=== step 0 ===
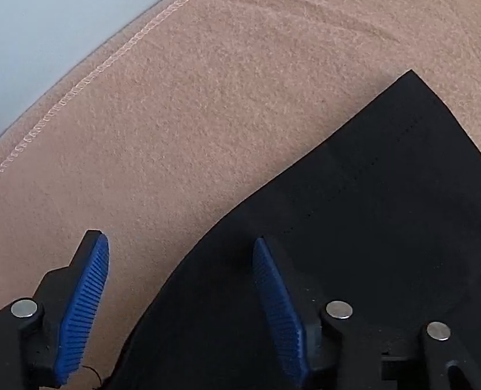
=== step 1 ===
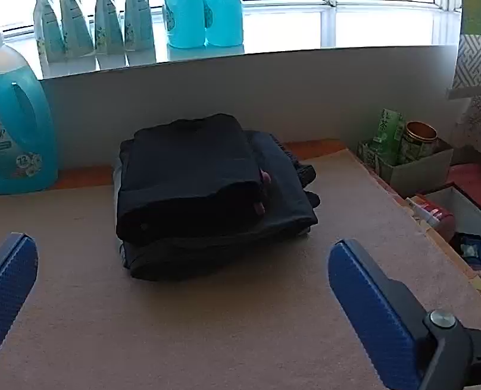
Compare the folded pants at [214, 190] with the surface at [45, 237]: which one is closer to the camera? folded pants at [214, 190]
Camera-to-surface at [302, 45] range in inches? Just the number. 26.4
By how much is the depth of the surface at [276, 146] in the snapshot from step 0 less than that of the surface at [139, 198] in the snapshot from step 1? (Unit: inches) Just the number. 9.4
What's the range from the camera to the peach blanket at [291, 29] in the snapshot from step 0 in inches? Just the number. 5.9
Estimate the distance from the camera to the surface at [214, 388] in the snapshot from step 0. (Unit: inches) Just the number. 5.2
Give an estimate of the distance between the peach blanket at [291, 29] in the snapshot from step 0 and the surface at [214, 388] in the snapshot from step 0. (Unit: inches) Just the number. 6.3
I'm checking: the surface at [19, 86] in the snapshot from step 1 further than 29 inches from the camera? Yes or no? No
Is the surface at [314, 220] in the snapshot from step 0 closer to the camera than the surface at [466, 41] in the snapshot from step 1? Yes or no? Yes
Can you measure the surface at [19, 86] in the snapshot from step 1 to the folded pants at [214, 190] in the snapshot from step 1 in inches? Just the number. 14.5
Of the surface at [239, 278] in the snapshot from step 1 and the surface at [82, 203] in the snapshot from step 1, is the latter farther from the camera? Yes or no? Yes
